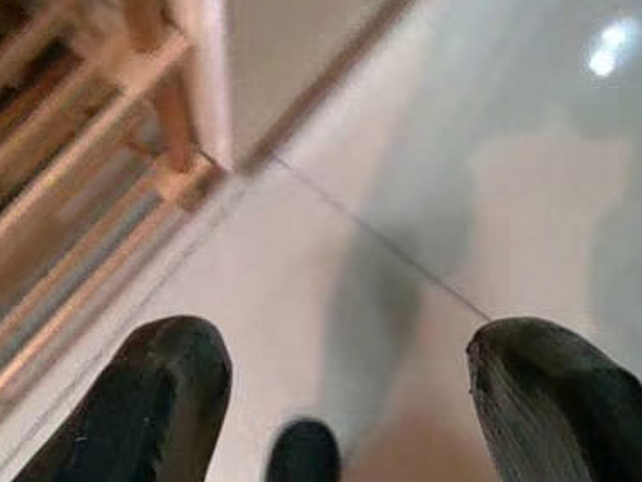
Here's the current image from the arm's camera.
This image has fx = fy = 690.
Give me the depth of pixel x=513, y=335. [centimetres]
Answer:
about 9.4 centimetres
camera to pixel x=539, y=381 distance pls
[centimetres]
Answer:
about 8.0 centimetres
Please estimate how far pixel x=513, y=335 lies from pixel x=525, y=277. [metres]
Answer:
about 0.650 metres
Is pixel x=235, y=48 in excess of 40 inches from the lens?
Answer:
nope
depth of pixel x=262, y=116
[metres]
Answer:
about 0.567 metres
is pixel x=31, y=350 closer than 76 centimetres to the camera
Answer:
yep
